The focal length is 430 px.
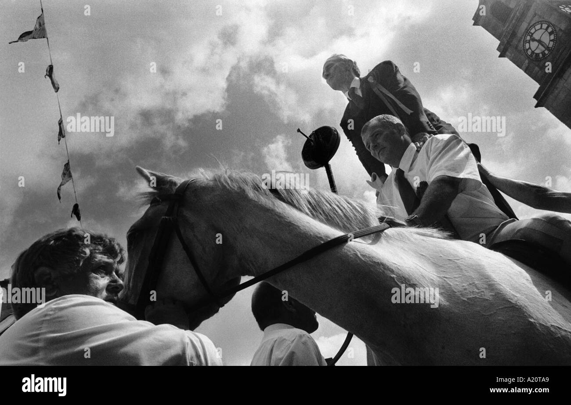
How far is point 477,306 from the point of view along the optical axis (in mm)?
1922

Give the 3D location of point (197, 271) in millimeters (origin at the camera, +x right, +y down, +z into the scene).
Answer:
(-470, 369, 2316)

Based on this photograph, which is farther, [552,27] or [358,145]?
[552,27]

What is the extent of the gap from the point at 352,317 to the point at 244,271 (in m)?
0.64

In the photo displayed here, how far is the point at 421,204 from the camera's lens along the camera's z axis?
272 centimetres

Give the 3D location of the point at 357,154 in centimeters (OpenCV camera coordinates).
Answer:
(113, -75, 676)

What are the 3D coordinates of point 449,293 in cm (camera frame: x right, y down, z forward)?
(76, 42, 200)

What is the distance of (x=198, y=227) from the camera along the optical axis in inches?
94.0

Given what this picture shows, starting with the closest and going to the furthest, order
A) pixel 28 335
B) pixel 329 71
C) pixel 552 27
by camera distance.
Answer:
pixel 28 335 < pixel 329 71 < pixel 552 27

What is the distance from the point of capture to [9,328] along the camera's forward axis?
1.78 meters

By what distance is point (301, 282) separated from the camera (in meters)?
2.10

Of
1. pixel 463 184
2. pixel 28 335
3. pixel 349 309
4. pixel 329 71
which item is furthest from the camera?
pixel 329 71

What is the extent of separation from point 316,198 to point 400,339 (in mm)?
886

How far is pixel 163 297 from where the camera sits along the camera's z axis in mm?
2361

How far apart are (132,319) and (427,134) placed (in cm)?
374

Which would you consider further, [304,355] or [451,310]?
[304,355]

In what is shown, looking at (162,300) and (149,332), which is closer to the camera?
(149,332)

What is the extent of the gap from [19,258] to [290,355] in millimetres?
1735

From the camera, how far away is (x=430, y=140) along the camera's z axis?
339 cm

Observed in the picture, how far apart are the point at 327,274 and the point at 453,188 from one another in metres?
1.22

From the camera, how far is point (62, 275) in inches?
89.1

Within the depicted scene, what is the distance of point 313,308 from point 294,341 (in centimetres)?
104

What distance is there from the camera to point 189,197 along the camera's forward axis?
2.49 m
